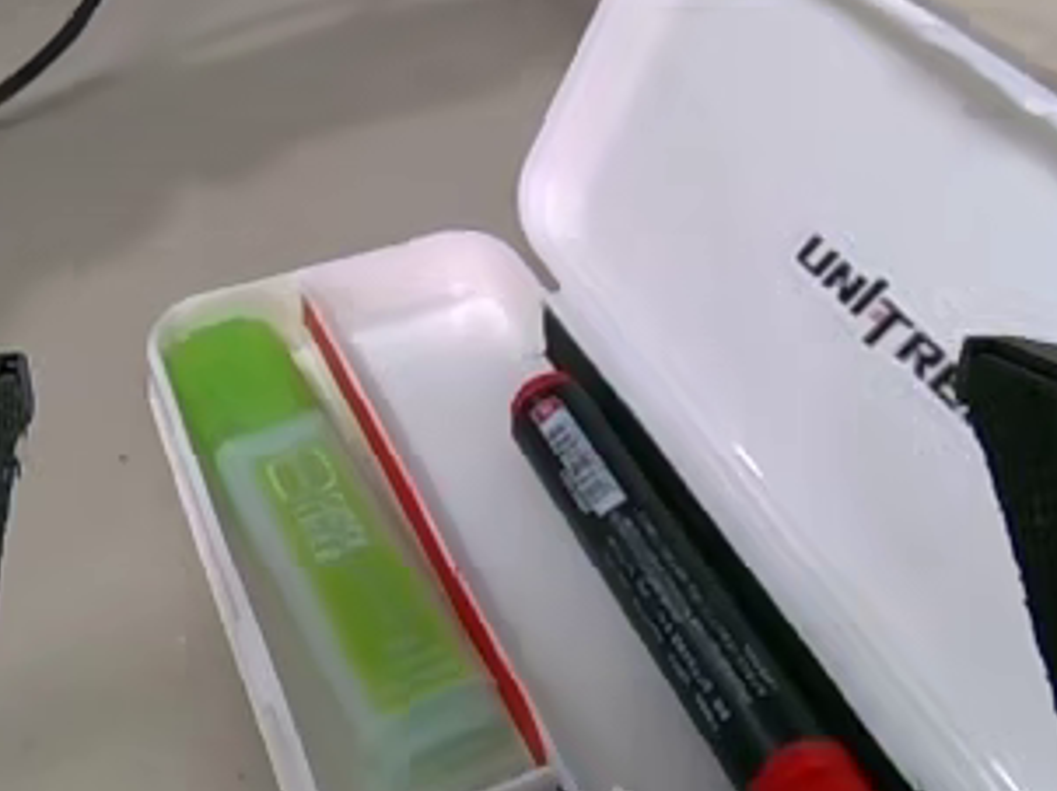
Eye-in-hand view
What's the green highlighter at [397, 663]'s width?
about 2.5 centimetres
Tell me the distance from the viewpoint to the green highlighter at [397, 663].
about 23.4 centimetres
